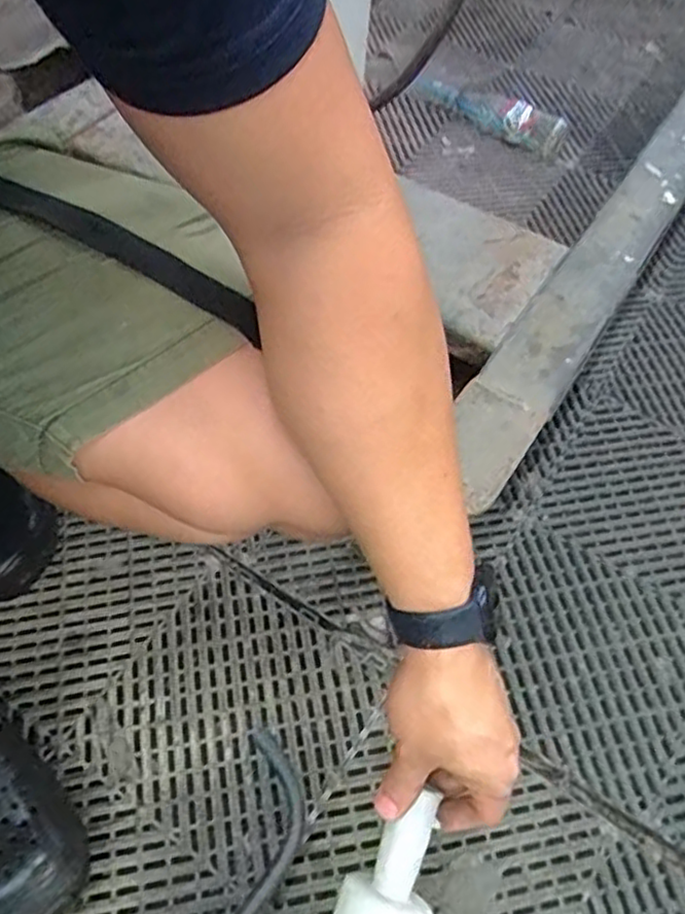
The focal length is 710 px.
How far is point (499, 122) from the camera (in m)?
1.055
